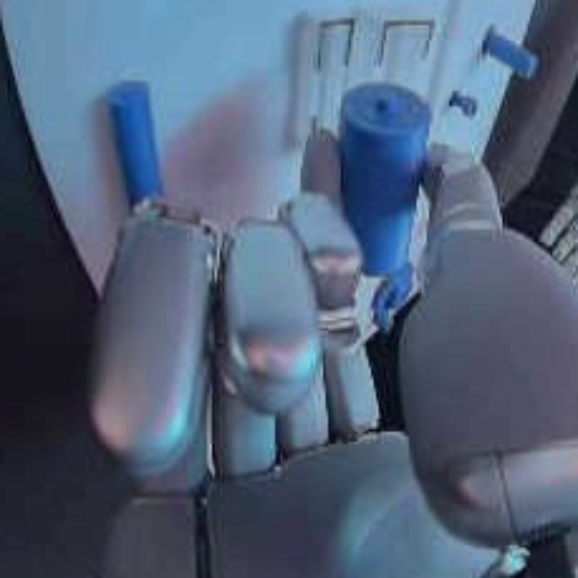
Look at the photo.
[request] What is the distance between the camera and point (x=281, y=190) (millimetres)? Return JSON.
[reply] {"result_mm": 183}
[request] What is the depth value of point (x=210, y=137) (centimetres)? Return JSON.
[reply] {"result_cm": 14.0}
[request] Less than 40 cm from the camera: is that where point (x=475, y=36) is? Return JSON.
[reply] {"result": true}
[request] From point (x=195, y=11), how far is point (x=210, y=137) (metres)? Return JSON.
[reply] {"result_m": 0.044}
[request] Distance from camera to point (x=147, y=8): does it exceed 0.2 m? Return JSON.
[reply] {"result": false}
